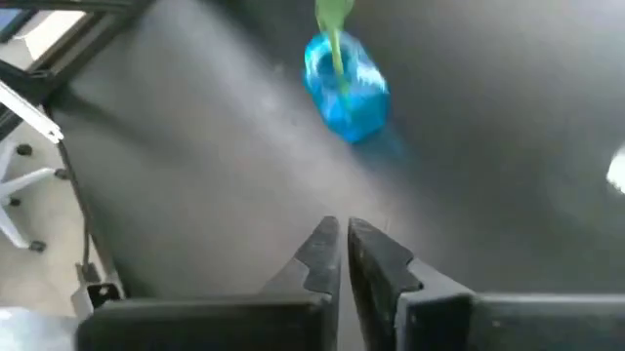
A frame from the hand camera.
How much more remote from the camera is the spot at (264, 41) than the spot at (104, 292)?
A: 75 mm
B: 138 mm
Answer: A: 75 mm
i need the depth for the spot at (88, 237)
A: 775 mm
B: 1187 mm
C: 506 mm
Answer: C: 506 mm
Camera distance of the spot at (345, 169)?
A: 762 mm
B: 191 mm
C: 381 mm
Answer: C: 381 mm
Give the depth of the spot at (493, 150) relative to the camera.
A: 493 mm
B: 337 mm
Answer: B: 337 mm
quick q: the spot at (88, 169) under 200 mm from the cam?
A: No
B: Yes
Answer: A: No
